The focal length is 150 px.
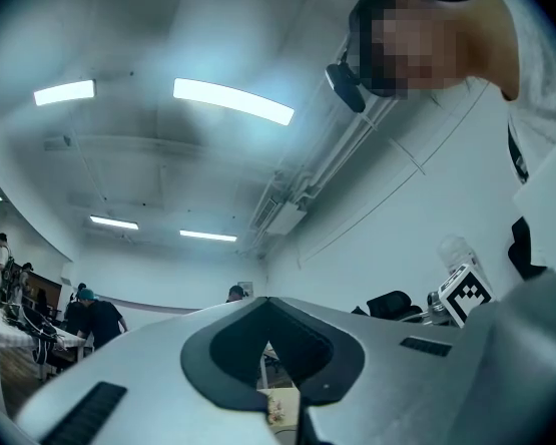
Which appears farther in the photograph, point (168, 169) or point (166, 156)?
point (168, 169)

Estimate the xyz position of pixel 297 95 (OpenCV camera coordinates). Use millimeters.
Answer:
(296, -1844, 1805)

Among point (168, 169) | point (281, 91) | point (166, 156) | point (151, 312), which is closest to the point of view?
point (281, 91)

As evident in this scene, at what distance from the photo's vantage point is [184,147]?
6.736 feet

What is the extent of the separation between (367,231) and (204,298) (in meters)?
4.148

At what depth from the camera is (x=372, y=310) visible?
2.970 feet

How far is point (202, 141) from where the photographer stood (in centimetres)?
210.4

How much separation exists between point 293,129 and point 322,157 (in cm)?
77.4

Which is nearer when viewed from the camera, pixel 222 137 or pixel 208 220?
pixel 222 137

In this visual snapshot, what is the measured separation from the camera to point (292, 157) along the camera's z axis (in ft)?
8.675

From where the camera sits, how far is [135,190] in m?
2.387

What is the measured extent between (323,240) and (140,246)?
15.705ft

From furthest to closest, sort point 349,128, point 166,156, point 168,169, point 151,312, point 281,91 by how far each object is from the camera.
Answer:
point 151,312
point 168,169
point 166,156
point 281,91
point 349,128

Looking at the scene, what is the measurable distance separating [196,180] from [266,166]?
1373 mm

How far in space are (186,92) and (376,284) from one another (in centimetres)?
296.5

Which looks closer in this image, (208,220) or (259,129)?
(259,129)

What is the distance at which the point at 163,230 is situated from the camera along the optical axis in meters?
3.463

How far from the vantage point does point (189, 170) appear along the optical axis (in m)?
2.405

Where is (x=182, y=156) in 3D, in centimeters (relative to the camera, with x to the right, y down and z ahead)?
(-160.2, -112.0, 216.0)

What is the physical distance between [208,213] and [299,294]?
2758 mm

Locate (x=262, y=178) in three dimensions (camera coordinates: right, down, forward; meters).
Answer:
(-0.275, -0.808, 2.708)

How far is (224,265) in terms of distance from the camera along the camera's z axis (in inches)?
171.16

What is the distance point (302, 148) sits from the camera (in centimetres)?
251.7
